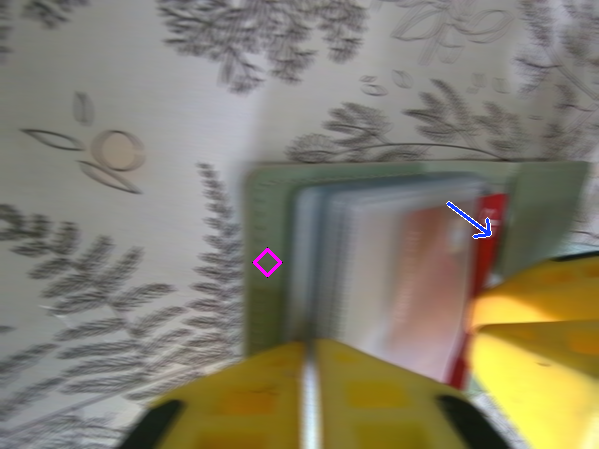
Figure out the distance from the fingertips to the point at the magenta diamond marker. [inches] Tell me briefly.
I estimate 1.1 in.
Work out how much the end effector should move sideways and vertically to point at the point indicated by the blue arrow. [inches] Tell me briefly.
Translate 2.4 in right and 0.6 in up.
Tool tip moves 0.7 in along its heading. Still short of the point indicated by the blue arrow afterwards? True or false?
true
